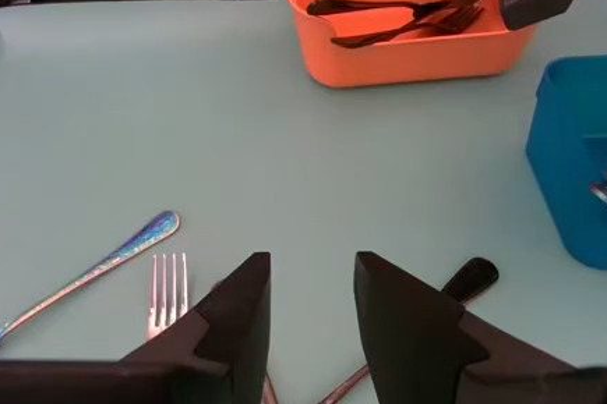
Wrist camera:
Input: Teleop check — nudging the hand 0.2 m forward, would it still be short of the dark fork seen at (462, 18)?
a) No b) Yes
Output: b)
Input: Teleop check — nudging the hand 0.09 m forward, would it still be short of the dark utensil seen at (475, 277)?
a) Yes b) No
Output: a)
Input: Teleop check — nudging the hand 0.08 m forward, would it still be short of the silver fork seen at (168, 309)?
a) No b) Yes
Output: b)
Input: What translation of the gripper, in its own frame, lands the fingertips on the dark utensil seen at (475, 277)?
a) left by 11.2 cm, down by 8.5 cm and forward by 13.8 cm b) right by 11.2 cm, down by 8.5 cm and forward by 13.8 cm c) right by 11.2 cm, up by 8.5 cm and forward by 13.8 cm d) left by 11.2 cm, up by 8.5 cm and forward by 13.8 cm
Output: b)
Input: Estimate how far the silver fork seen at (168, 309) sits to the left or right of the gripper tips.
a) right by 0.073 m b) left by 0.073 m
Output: b)
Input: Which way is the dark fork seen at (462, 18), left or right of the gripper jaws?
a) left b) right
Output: b)
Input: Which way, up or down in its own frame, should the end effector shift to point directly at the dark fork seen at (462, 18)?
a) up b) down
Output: a)
